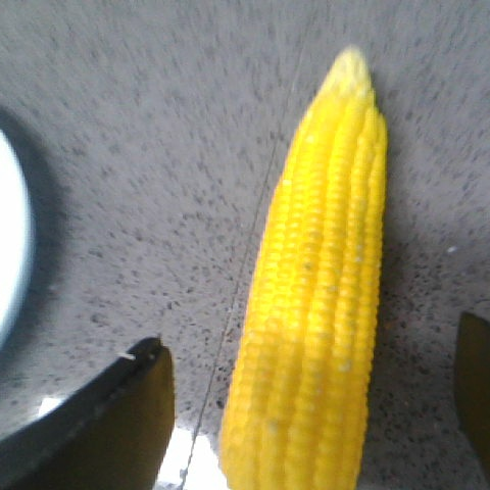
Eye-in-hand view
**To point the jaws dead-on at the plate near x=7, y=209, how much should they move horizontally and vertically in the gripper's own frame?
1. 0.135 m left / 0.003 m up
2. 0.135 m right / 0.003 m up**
1.

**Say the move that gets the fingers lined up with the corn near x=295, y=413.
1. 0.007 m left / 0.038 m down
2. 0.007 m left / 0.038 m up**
1.

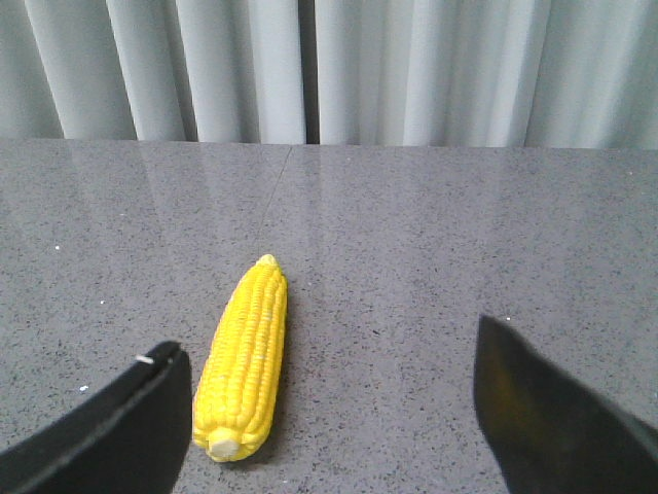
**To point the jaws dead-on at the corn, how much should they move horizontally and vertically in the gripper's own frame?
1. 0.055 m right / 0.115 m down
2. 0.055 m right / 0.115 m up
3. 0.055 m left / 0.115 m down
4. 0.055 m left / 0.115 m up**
3.

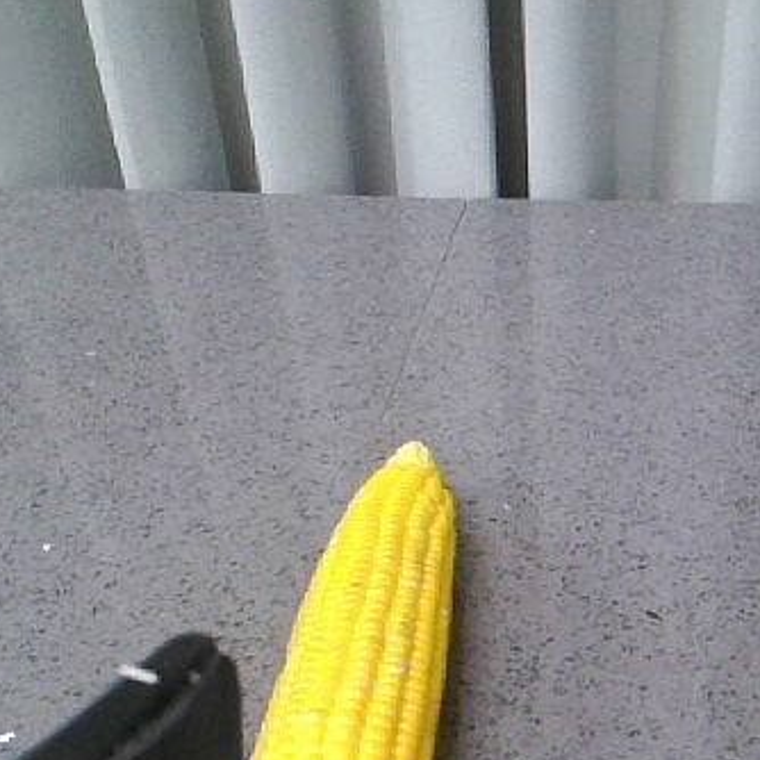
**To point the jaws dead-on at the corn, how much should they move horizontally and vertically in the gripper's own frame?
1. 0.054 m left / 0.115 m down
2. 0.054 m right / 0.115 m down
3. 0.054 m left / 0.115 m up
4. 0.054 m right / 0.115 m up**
1.

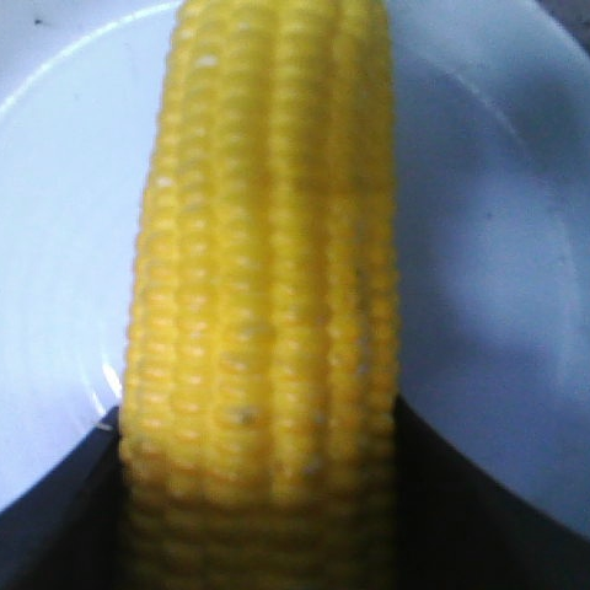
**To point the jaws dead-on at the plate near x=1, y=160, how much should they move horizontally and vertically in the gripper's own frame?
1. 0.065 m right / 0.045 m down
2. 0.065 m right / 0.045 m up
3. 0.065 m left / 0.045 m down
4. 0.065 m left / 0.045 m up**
4.

